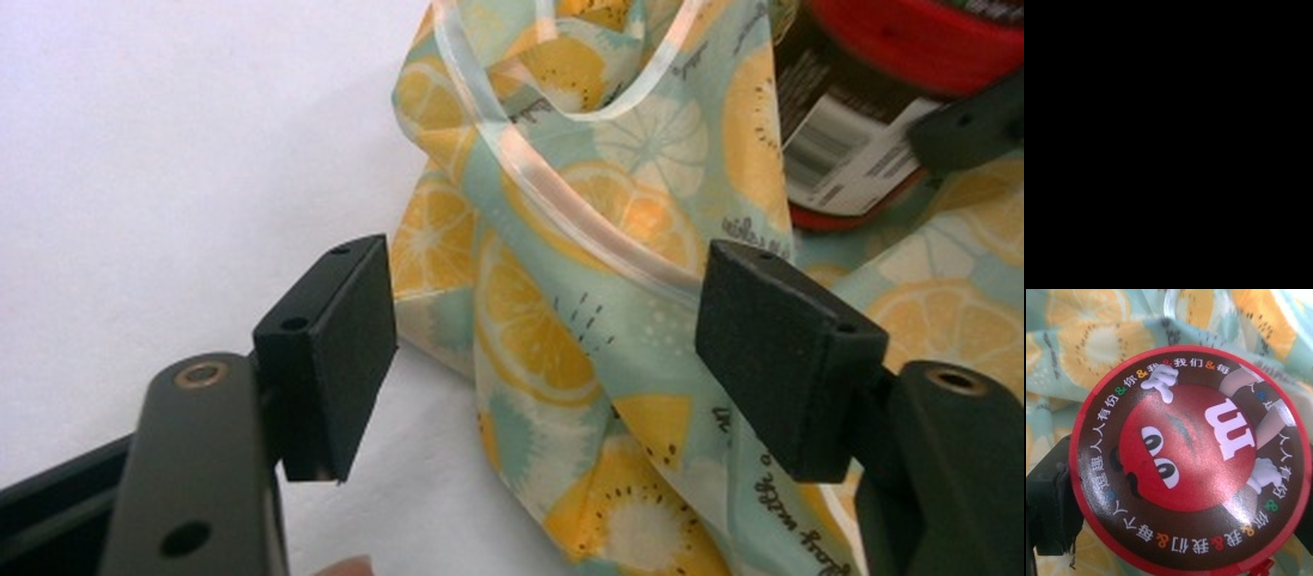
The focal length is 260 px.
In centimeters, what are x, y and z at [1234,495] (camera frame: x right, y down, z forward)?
(1.8, 1.7, 7.1)

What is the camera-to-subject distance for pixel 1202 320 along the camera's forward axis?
141 mm

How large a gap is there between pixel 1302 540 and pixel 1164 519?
4.5 centimetres

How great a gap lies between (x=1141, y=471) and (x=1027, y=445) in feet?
0.261

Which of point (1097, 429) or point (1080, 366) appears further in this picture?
point (1080, 366)

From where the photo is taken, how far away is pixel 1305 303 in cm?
13.6

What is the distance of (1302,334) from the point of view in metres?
0.130

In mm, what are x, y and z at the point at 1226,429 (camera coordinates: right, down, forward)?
(16, -1, 77)

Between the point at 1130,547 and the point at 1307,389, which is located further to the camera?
the point at 1307,389

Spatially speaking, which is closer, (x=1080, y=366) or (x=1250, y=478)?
(x=1250, y=478)

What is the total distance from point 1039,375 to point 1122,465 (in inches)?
3.21

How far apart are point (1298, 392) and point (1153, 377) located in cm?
8.0

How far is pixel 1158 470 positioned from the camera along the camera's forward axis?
7.2 centimetres

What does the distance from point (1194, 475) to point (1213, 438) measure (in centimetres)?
1.2

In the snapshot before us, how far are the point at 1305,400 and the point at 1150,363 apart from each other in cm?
8.2

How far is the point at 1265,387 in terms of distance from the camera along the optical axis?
0.080m

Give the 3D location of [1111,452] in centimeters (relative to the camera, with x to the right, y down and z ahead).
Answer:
(-1.6, 0.6, 7.3)

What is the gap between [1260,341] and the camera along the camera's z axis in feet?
0.449

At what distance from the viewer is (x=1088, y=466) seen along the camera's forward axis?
0.071 m

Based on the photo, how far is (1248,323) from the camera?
13.8 centimetres

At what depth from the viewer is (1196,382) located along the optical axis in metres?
0.080
